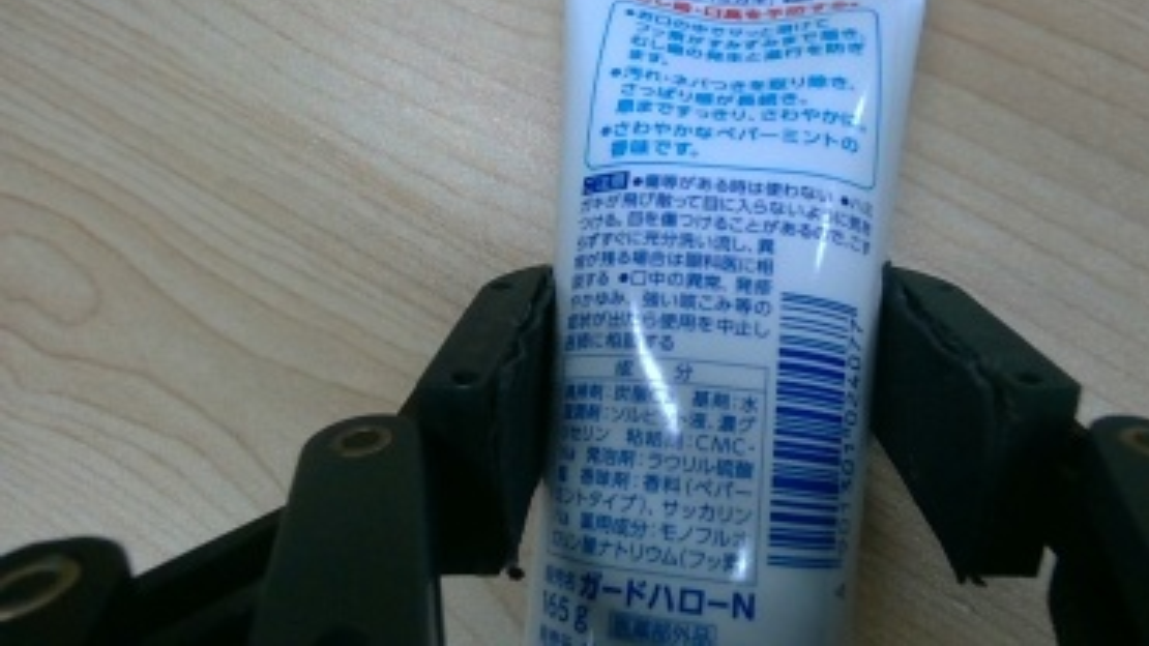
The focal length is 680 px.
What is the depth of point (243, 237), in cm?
11.9
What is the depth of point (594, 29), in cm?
10.3
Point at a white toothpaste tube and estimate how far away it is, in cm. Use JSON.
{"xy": [743, 26], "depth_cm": 10.5}
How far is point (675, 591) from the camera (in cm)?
7.5
